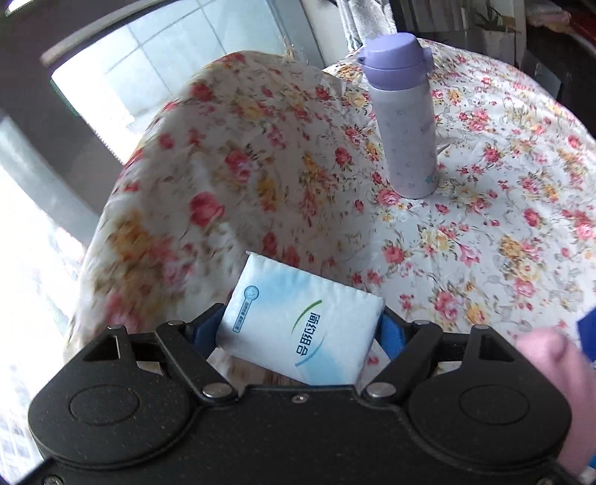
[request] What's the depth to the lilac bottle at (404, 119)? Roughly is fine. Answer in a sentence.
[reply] Relative to the camera, the lilac bottle at (404, 119) sits at a depth of 23 cm.
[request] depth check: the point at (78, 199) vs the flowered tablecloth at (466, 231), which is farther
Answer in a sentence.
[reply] In terms of distance to the camera, between the point at (78, 199) and the flowered tablecloth at (466, 231) the larger belongs to the flowered tablecloth at (466, 231).
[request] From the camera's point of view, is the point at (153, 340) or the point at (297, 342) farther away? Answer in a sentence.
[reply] Between the point at (153, 340) and the point at (297, 342), the one that lies farther from the camera is the point at (297, 342).
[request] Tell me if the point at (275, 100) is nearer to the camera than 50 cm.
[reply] yes
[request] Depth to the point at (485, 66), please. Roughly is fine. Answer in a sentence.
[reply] The point at (485, 66) has a depth from the camera of 42 cm.
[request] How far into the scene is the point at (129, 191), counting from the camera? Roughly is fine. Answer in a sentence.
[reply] The z-distance from the camera to the point at (129, 191) is 15 cm.
